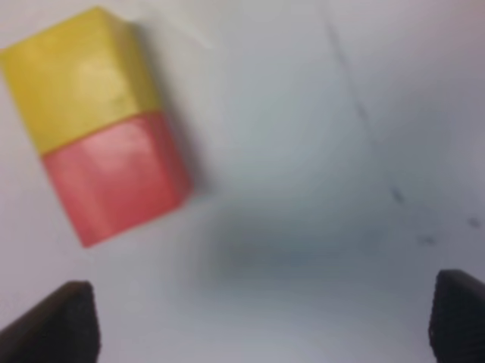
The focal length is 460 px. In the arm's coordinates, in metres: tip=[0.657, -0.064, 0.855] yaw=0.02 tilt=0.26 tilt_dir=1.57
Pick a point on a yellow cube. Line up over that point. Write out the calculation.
Yellow cube: pixel (78, 77)
Going straight down, the gripper lands at: (243, 230)
Error right in the image ~ -0.058 m
Error up in the image ~ 0.059 m
Image right, in the arm's axes = (cos(yaw), sin(yaw)) = (cos(0.02), sin(0.02)) = (1.000, 0.020)
Image up, in the arm's axes = (-sin(yaw), cos(yaw)) = (-0.020, 1.000)
Move = error right * image right + error up * image up = -0.058 * (1.000, 0.020) + 0.059 * (-0.020, 1.000) = (-0.059, 0.058) m
Goal = tip + move = (0.657, -0.064) + (-0.059, 0.058) = (0.598, -0.006) m
Distance to move = sqrt((-0.059)**2 + 0.058**2) = 0.083 m
Lined up before moving (within 0.02 m)? 0.083 >= 0.02, so no
